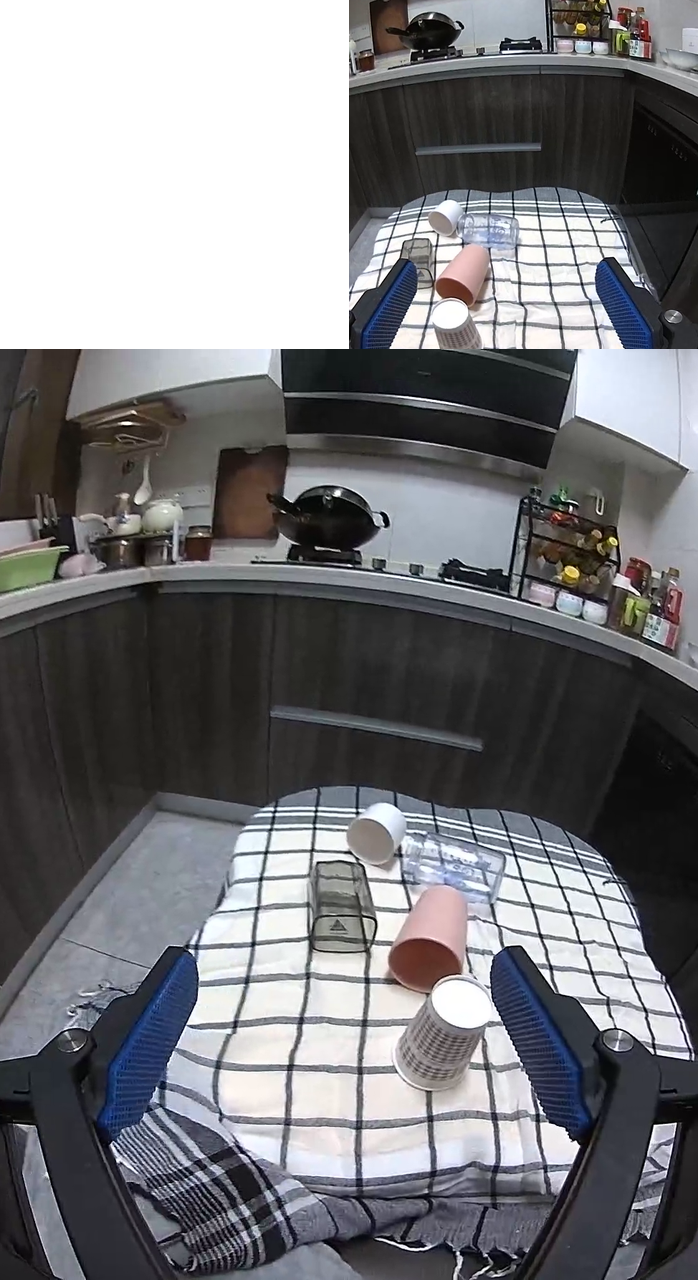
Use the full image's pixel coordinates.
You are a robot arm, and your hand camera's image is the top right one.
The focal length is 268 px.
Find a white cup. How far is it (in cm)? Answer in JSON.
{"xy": [446, 217], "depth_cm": 57.5}
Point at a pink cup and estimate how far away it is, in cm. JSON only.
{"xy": [464, 274], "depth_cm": 42.0}
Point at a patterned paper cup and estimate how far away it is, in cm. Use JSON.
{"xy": [456, 331], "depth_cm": 30.7}
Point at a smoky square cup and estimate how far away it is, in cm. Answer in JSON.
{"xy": [418, 255], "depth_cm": 51.5}
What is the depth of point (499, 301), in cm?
44.5
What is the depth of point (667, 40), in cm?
90.4
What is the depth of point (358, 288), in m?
0.46
